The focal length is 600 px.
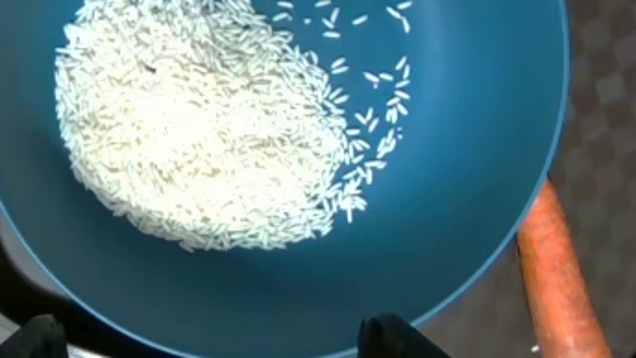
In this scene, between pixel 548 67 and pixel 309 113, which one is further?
pixel 309 113

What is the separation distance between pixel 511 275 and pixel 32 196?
210mm

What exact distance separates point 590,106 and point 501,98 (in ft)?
0.220

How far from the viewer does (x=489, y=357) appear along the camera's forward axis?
30.0 centimetres

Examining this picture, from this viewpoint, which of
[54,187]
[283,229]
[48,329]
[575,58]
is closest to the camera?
[48,329]

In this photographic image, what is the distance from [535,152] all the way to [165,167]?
0.447 ft

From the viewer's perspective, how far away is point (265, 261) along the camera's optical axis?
0.829 ft

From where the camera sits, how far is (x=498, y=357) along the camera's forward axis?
30.1 centimetres

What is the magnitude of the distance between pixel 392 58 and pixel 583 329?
0.141 meters

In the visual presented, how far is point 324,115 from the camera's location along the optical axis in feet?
0.815

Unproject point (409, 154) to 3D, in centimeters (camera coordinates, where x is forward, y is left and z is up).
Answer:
(25.9, -3.7, 1.1)

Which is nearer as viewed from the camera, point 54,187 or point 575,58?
point 54,187

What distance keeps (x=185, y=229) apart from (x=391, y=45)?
4.43 inches

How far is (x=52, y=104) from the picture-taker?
8.52 inches

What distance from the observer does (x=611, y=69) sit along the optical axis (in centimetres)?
28.0

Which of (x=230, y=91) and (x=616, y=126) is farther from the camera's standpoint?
(x=616, y=126)

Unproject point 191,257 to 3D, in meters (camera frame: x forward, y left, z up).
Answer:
(0.244, 0.052, -0.032)

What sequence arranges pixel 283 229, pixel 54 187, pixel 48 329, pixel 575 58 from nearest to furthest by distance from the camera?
pixel 48 329 < pixel 54 187 < pixel 283 229 < pixel 575 58

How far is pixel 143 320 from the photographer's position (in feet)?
0.696

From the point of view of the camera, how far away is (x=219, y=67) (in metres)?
0.231

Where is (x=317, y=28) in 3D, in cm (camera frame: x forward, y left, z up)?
(24.0, 0.1, 6.0)

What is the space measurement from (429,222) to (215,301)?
0.294 feet

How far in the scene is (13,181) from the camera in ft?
0.629
